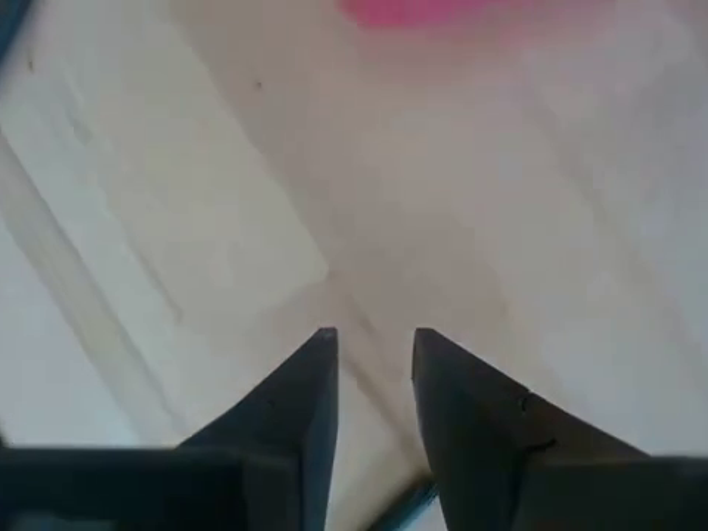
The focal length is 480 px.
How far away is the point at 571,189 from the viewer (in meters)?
0.172

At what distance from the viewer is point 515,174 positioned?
6.86 inches

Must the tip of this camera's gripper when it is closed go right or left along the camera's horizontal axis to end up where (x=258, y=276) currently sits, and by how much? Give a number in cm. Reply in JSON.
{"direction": "left", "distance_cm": 4.4}

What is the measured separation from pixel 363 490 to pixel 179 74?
187 millimetres

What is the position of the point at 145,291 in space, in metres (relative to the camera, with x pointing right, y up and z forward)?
(-0.091, -0.011, 0.202)

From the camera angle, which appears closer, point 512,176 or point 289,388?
point 289,388

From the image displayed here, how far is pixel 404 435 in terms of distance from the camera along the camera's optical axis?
19.4 cm

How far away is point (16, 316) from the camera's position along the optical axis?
21.4 centimetres

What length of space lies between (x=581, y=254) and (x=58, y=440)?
0.803 ft

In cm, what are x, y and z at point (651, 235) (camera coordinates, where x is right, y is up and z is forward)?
(10.3, 1.1, 17.0)

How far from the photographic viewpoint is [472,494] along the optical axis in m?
0.065

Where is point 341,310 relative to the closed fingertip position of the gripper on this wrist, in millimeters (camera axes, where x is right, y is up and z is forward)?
(-10, 1, 81)

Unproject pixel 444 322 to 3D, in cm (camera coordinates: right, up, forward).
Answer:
(3.5, -2.2, 18.5)

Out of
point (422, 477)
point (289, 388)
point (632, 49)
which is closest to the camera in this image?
point (289, 388)

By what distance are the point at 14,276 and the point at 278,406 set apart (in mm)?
209

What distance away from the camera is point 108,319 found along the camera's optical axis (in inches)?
8.13

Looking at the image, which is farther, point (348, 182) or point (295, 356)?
point (348, 182)

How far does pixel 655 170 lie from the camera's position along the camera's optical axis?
0.549ft

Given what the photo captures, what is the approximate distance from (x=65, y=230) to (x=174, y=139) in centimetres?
6.7

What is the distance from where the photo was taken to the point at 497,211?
0.580 ft

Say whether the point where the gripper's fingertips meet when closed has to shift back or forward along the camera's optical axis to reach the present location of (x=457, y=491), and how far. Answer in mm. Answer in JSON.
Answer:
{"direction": "back", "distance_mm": 37}

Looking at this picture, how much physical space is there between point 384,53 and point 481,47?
3.4cm

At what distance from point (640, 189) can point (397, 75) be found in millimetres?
94

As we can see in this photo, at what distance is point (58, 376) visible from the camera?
0.705 ft

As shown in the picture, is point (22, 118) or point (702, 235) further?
point (22, 118)

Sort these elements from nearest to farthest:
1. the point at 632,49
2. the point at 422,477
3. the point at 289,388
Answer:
1. the point at 289,388
2. the point at 632,49
3. the point at 422,477

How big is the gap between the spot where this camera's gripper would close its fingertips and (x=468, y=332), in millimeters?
84
